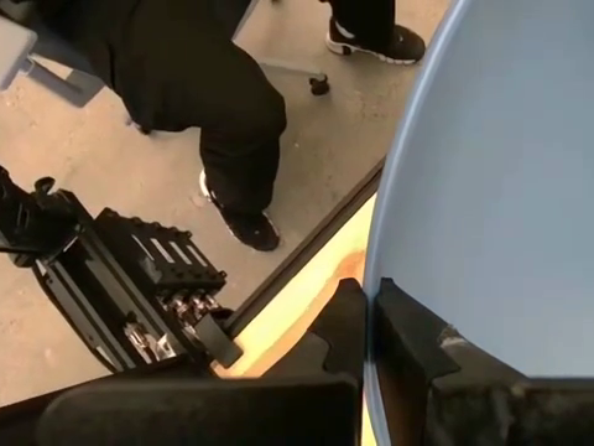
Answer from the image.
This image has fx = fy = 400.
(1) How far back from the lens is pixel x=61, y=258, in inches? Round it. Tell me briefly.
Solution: Roughly 18 inches from the viewpoint.
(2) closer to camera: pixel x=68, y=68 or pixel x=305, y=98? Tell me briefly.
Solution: That's pixel x=68, y=68.
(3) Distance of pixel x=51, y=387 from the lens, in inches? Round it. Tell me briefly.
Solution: About 50 inches from the camera.
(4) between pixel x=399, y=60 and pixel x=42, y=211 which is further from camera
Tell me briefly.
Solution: The more distant is pixel x=399, y=60.
